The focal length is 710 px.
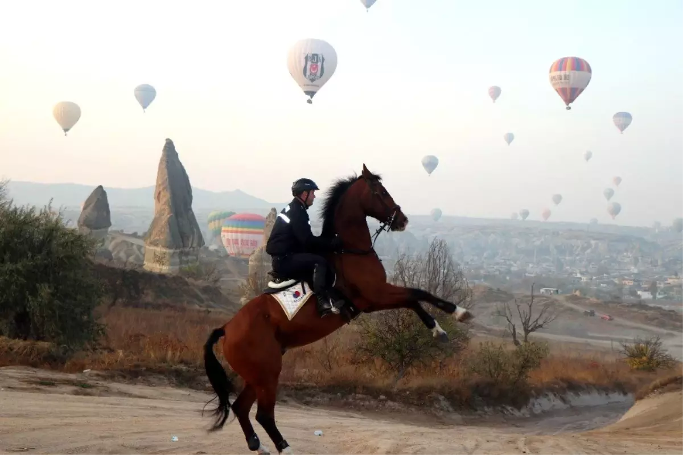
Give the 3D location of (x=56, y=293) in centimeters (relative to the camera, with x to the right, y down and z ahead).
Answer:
(-861, 200, 2142)

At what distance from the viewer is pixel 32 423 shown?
33.5 feet

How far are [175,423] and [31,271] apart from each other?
11.7 m

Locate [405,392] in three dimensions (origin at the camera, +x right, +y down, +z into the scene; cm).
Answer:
(199, 512, 2206)

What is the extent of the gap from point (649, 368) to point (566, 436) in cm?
2521

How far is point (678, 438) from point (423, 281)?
60.3ft

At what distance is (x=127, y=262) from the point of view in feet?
239

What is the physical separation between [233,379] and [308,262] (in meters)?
10.9

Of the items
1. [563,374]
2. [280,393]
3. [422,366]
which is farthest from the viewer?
[563,374]

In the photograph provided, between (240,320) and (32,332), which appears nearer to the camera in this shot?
(240,320)

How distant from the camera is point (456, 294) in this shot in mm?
36188

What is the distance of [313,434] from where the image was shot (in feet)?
39.5

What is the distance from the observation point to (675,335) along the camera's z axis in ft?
261

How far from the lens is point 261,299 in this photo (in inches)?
364

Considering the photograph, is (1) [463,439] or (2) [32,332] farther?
(2) [32,332]

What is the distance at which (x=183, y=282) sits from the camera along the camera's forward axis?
62.5 metres

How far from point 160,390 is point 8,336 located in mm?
6561

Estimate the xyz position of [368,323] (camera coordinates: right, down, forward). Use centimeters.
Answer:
(93, 332, 2442)

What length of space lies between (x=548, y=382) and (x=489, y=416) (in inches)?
235

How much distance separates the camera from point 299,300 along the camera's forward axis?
9.07 meters

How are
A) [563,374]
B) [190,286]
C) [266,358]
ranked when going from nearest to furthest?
[266,358] → [563,374] → [190,286]

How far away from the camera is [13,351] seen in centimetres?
1770

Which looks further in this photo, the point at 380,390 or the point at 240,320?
the point at 380,390
